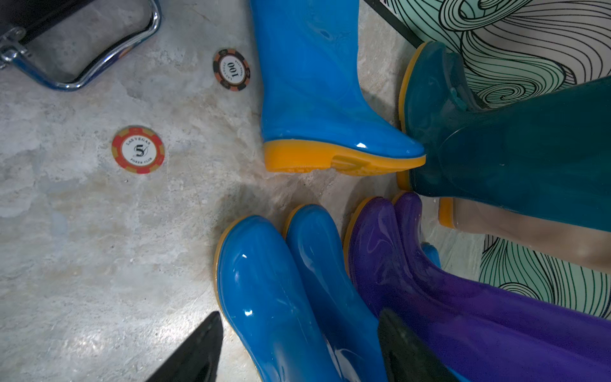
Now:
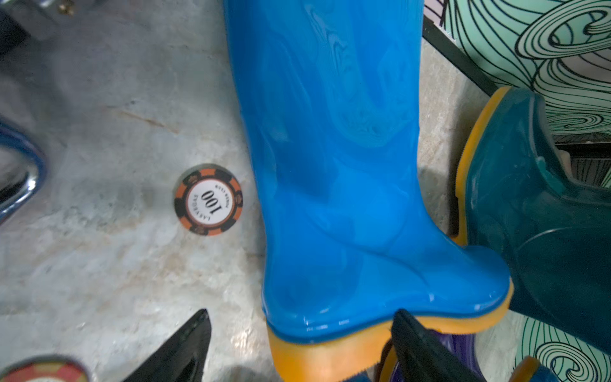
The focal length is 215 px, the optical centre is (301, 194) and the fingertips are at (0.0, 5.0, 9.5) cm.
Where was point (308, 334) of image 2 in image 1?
[285, 133]
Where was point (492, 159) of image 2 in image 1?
[420, 88]
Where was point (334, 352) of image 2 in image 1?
[300, 146]
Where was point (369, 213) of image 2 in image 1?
[323, 82]
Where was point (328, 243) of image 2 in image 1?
[299, 90]
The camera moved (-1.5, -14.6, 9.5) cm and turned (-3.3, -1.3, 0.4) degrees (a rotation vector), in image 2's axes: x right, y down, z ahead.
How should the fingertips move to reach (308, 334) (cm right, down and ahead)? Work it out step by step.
Match in image 1: (285, 133)
Lens distortion: small
Corrected for the turn = (285, 133) rotated by (3.3, 1.3, -0.4) degrees = (289, 120)
Shift in y = 120 - 334 = -214 px
Pixels from centre = 120 - 194 = -74 px
Depth = (focal length · move down - pixels from centre · move ahead) / shift = (215 · (-14.6) - (-74) · 9.5) / (-214) = (-3139 - (-703)) / (-214) = -2436 / (-214) = 11.4 cm
Right of the camera ≈ 0.4 cm
Down from the camera ≈ 6.9 cm
Offset = (right, down, depth) - fingertips = (0.4, 6.9, 11.4) - (0.0, 5.0, 9.5) = (0.4, 1.9, 1.9) cm
Would the fingertips close on that exact spot? no
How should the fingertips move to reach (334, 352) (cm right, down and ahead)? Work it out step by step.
Match in image 1: (300, 146)
Lens distortion: small
Corrected for the turn = (300, 146) rotated by (3.3, 1.3, -0.4) degrees = (305, 133)
Shift in y = 133 - 352 = -219 px
Pixels from centre = 133 - 194 = -61 px
Depth = (focal length · move down - pixels from centre · move ahead) / shift = (215 · (-14.6) - (-61) · 9.5) / (-219) = (-3139 - (-579.5)) / (-219) = -2559.5 / (-219) = 11.7 cm
Right of the camera ≈ 1.8 cm
Down from the camera ≈ 8.0 cm
Offset = (right, down, depth) - fingertips = (1.8, 8.0, 11.7) - (0.0, 5.0, 9.5) = (1.8, 3.0, 2.2) cm
Would the fingertips close on that exact spot? no
